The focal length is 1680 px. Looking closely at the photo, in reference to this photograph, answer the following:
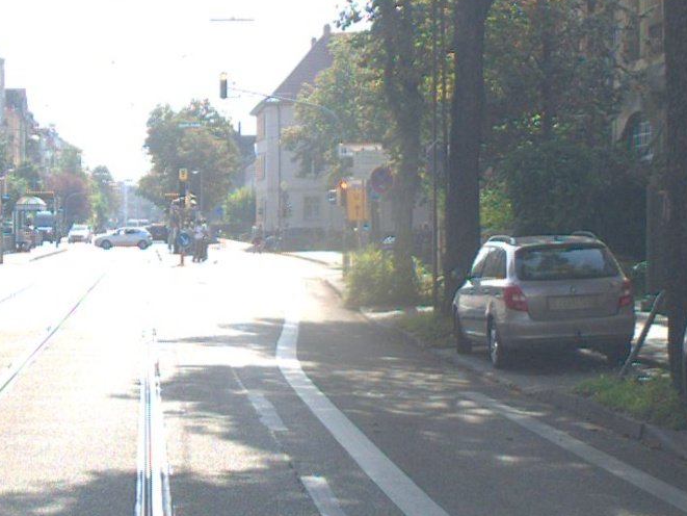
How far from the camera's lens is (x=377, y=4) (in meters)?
34.5

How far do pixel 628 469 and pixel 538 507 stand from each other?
2.09 m

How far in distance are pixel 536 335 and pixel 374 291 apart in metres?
16.1

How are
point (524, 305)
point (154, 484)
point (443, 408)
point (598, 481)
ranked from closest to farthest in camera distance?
1. point (154, 484)
2. point (598, 481)
3. point (443, 408)
4. point (524, 305)

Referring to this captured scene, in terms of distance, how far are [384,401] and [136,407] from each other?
255 centimetres

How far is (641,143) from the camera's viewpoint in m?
45.8

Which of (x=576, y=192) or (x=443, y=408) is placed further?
(x=576, y=192)

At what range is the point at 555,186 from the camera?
37472 mm

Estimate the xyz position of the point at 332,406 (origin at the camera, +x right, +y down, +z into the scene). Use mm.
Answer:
(-108, 1242, 14878)

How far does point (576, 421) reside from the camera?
14.7m

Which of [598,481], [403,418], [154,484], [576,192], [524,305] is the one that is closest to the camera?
[154,484]

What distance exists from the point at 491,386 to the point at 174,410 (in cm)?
487

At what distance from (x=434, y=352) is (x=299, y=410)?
9.05 meters

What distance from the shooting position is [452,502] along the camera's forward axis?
9735 millimetres

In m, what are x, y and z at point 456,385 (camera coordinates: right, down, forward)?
(1.17, 1.27, 17.89)

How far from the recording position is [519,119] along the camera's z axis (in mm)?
40155

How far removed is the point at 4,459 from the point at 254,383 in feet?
19.7

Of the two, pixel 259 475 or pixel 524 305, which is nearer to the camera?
pixel 259 475

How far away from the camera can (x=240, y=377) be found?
1747 centimetres

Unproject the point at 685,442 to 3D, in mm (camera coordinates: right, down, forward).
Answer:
(2551, 1316, 13017)

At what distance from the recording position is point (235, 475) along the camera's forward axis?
10.5 metres

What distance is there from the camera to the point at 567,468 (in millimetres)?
11656
